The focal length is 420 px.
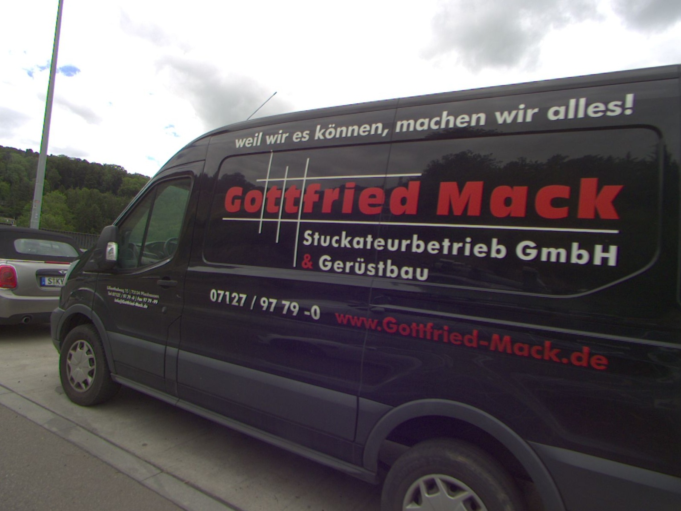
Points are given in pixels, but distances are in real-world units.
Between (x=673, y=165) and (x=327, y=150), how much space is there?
5.27ft

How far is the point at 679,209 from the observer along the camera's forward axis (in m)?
1.66

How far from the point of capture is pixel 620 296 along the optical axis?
1734 millimetres

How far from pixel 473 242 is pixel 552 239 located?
1.14 ft

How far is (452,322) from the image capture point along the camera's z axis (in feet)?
6.72

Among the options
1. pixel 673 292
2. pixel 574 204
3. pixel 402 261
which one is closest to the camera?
pixel 673 292

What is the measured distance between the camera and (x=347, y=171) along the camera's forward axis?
2392 mm

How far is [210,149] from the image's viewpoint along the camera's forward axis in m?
3.11

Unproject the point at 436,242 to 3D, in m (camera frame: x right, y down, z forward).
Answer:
(0.48, -0.06, 2.11)

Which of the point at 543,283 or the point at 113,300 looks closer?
the point at 543,283

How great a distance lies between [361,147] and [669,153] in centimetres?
141

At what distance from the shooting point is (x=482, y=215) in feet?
6.70

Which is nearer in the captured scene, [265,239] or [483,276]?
[483,276]

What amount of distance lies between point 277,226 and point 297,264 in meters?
0.25

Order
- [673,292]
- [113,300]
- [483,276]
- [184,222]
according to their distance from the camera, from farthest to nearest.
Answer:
[113,300] → [184,222] → [483,276] → [673,292]

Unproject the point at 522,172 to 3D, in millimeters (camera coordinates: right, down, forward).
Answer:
(830, -365, 1952)

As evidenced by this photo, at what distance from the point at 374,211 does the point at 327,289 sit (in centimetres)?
51

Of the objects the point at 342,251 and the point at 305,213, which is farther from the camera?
the point at 305,213

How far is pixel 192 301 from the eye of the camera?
9.48ft

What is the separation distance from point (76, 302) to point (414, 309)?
3197 mm

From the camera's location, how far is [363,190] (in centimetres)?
230

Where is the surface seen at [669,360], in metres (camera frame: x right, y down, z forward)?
(1.26, 0.39, 1.64)

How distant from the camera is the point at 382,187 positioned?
7.59 ft
